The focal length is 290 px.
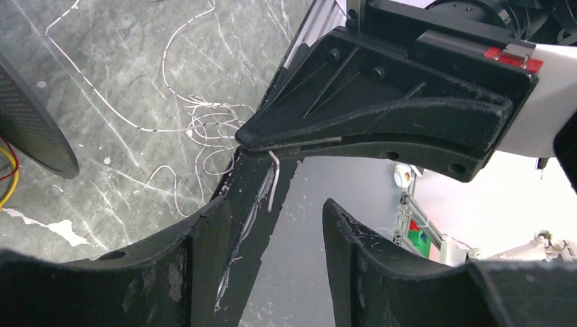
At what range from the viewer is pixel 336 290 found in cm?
10.3

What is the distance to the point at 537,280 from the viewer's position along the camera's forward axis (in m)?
0.03

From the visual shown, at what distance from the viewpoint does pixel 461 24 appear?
130 millimetres

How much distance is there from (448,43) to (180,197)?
343 millimetres

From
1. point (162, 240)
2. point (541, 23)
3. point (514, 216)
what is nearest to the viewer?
point (162, 240)

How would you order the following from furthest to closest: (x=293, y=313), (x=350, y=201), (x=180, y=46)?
(x=350, y=201), (x=293, y=313), (x=180, y=46)

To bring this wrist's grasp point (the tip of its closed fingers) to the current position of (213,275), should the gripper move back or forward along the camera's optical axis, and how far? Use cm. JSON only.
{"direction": "back", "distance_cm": 3.5}

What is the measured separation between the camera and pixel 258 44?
0.51 meters

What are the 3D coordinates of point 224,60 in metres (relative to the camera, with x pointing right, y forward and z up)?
(-0.097, 0.452, 0.162)

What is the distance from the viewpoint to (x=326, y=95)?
15.3 cm

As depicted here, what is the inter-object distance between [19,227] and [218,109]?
26.2 cm

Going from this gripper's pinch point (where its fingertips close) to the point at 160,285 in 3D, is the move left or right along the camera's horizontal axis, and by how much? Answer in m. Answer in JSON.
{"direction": "left", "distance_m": 0.023}

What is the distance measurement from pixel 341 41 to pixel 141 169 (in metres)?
0.29

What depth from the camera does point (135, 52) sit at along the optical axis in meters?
0.36

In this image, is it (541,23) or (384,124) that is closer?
(384,124)

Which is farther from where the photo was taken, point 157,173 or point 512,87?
point 157,173

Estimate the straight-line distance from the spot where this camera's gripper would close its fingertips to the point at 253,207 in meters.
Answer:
0.31

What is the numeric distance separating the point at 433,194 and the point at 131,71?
63.61 inches

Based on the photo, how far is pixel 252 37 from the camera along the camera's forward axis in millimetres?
496

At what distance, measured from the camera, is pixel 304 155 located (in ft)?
0.51

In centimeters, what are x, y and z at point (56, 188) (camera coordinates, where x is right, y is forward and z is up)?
(-23.2, 29.2, -2.3)

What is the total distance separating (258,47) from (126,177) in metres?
0.30

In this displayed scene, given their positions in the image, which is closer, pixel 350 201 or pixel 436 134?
pixel 436 134

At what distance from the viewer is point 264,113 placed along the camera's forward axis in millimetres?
159

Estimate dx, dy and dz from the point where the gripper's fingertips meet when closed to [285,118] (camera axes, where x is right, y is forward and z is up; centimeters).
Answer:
(0.5, 0.5, 4.2)

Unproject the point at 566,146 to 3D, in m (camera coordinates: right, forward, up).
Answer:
(0.120, 0.125, 0.008)

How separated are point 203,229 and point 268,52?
47.6 centimetres
